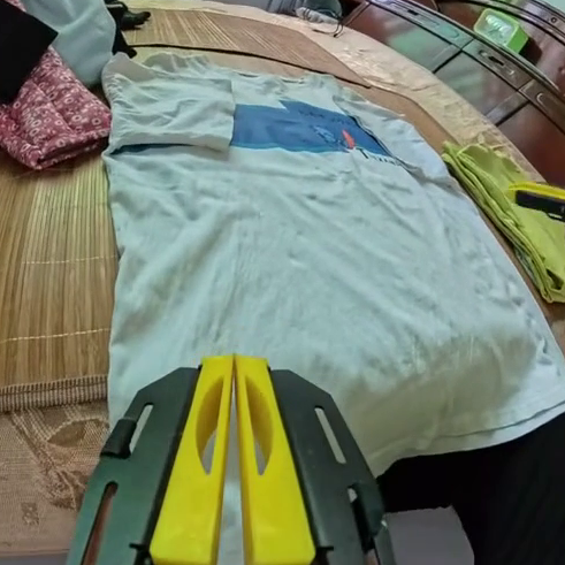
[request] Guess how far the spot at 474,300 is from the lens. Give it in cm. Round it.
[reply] That's 41 cm.
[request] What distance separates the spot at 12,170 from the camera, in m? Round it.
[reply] 0.31 m or so.
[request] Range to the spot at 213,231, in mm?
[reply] Close to 315 mm.
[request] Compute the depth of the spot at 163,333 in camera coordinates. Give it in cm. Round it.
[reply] It's about 23 cm away.
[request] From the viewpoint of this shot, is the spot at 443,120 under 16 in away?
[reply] No.
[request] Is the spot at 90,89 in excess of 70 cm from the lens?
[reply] No.
